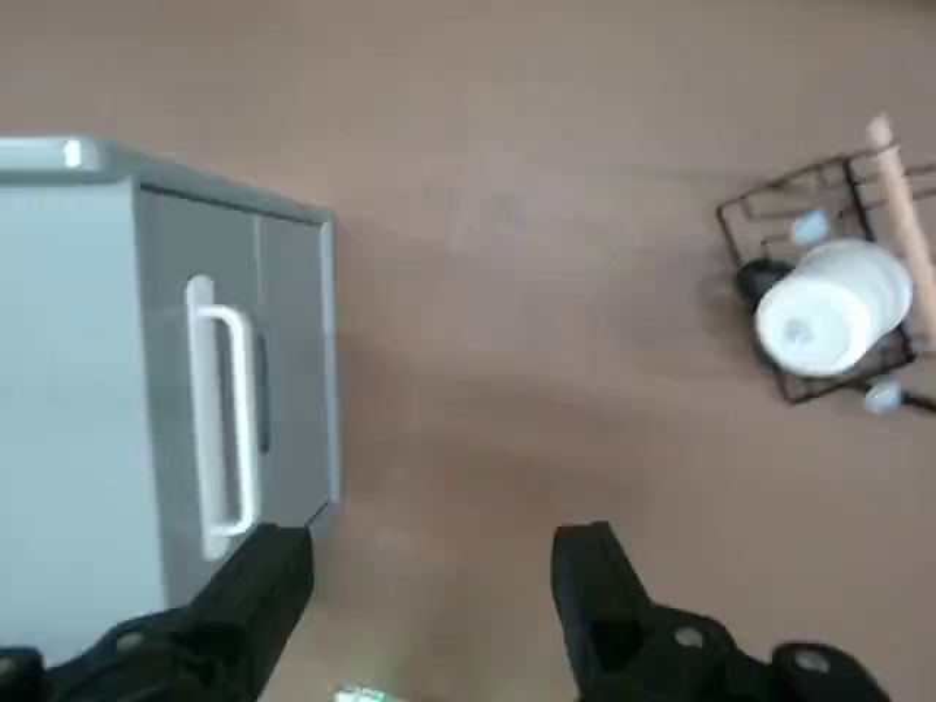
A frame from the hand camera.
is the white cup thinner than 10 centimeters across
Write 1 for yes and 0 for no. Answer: 1
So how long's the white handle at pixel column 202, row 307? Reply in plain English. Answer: About 17 centimeters.
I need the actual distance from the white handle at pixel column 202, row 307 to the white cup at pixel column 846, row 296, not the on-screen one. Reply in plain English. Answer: Best guess: 48 centimeters.
